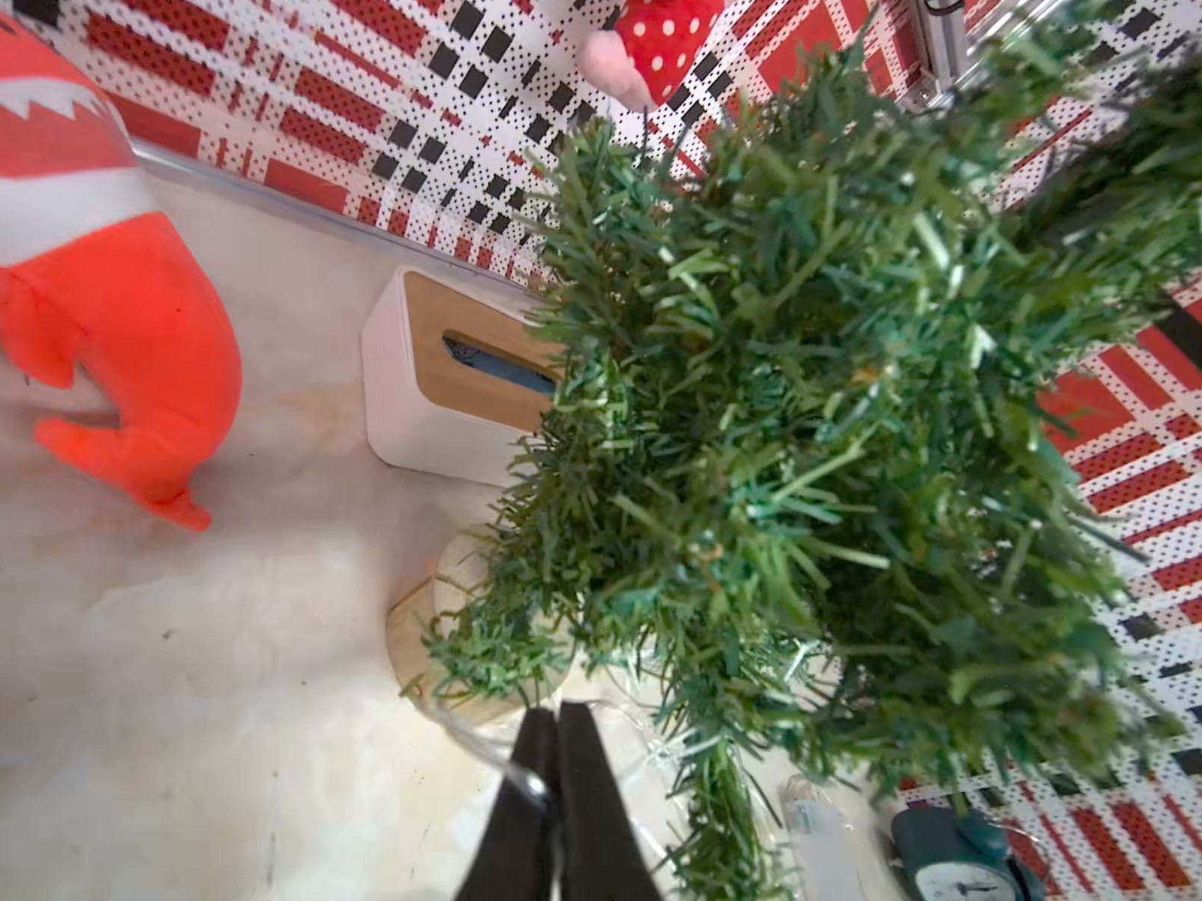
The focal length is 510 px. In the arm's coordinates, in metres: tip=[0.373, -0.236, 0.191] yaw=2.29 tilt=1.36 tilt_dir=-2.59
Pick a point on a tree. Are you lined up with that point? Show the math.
Tree: at (728, 289)
Where the gripper would land if it went straight down: (247, 884)
Offset right in the image ~ -0.009 m (measured parallel to the ground, though from here the point appears right of the landing spot)
Offset up in the image ~ 0.056 m
Image right, in the arm's axes = (cos(yaw), sin(yaw)) = (cos(2.29), sin(2.29)) = (-0.659, 0.752)
Image up, in the arm's axes = (-sin(yaw), cos(yaw)) = (-0.752, -0.659)
Move = offset right * image right + offset up * image up = -0.009 * (-0.659, 0.752) + 0.056 * (-0.752, -0.659) = (-0.036, -0.044) m
Goal = tip + move = (0.373, -0.236) + (-0.036, -0.044) = (0.337, -0.280) m
Distance to move = sqrt((-0.036)**2 + (-0.044)**2) = 0.057 m
Lined up (within 0.02 m)? 0.057 >= 0.02, so no
